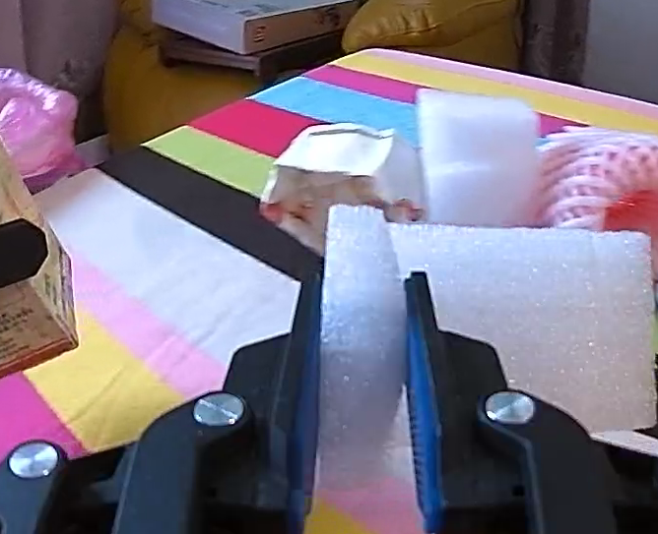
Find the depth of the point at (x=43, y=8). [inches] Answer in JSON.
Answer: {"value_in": 49.5}
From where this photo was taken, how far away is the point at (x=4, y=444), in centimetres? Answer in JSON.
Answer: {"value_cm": 21.7}
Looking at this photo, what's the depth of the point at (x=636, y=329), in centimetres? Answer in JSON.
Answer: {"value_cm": 13.7}
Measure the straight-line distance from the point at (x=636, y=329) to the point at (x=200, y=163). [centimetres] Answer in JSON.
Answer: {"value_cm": 33.2}
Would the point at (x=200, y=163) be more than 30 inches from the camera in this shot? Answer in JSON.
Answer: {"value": false}
